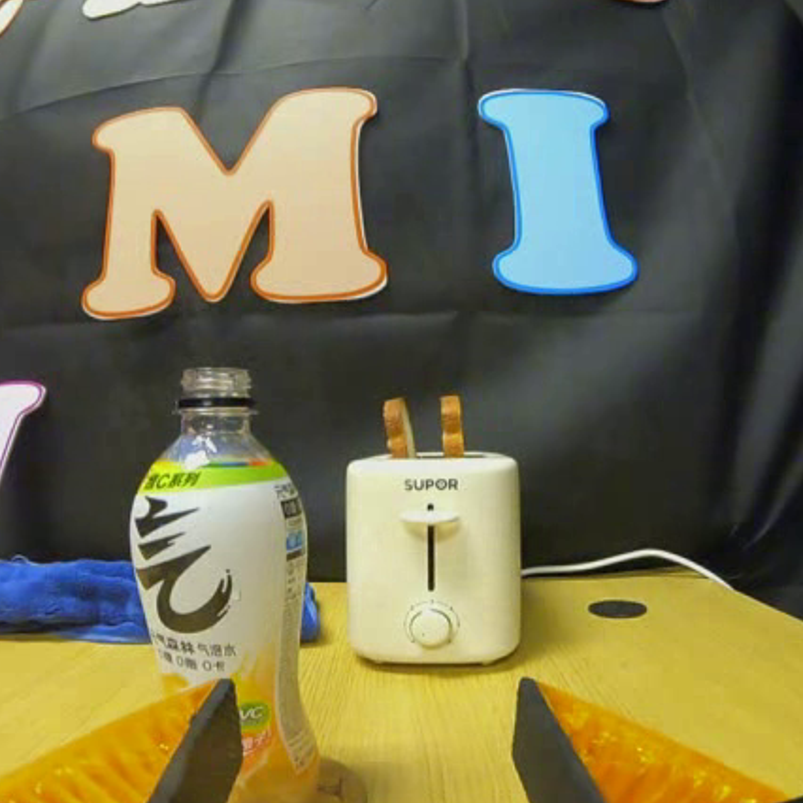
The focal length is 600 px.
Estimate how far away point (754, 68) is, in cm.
57.5
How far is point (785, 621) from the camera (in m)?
0.414
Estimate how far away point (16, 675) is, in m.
0.325
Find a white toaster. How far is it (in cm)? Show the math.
Pixel: (430, 508)
Edges: (345, 558), (519, 558)
Span in the image = 519 - 345 = 174 px
Actual span ≈ 12.1 cm
Distance from the camera = focal length * actual span / span in the image = 600 * 12.1 / 174 = 41.7 cm
